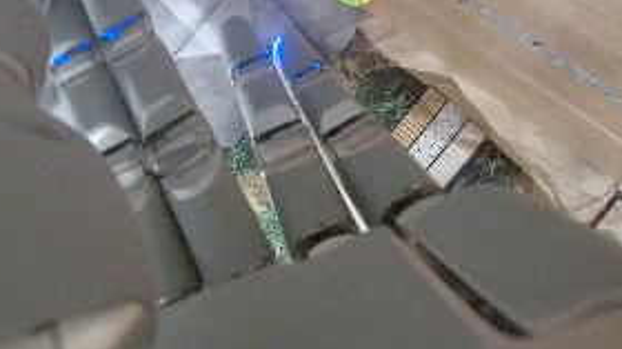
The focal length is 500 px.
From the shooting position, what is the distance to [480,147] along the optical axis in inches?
25.24

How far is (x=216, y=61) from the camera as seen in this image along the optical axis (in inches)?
27.75

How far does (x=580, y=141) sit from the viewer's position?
0.566 meters

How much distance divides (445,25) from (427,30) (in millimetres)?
59

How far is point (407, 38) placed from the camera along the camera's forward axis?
2.090 feet

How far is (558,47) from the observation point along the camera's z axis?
35.9 cm

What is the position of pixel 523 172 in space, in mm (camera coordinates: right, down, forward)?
(248, -5, 644)

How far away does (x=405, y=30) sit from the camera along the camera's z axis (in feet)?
2.007

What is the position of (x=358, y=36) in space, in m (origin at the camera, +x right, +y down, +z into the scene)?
(0.057, -0.166, 0.656)

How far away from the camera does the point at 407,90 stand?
646 mm

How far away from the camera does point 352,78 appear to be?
25.50 inches

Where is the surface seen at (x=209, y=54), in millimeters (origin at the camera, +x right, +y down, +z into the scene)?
(-152, -163, 710)

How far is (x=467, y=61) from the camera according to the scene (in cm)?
56.0
